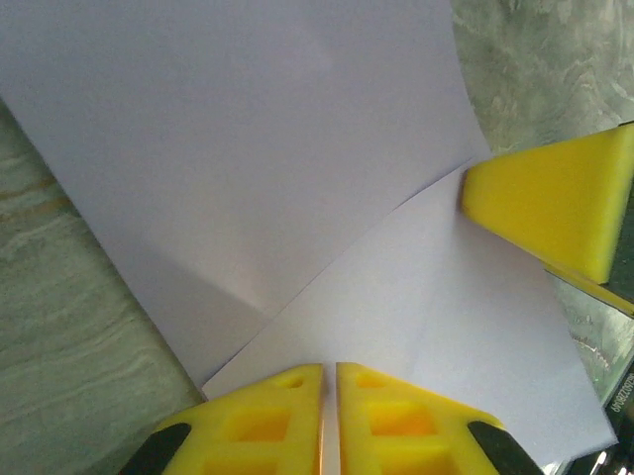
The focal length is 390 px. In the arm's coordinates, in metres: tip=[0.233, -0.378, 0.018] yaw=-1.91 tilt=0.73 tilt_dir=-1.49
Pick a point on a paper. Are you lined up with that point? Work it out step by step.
Paper: at (432, 302)
Spot straight below the gripper: (321, 380)
Offset right in the image ~ 0.043 m
Offset up in the image ~ 0.011 m
Image right, in the arm's axes = (cos(yaw), sin(yaw)) = (cos(-1.91), sin(-1.91)) = (-0.333, -0.943)
Image up, in the arm's axes = (-sin(yaw), cos(yaw)) = (0.943, -0.333)
Move = offset right * image right + offset up * image up = 0.043 * (-0.333, -0.943) + 0.011 * (0.943, -0.333) = (-0.004, -0.044) m
Goal = tip + move = (0.233, -0.378) + (-0.004, -0.044) = (0.229, -0.422) m
Distance to move = sqrt((-0.004)**2 + (-0.044)**2) = 0.044 m
Lined up (within 0.02 m)? 0.044 >= 0.02, so no
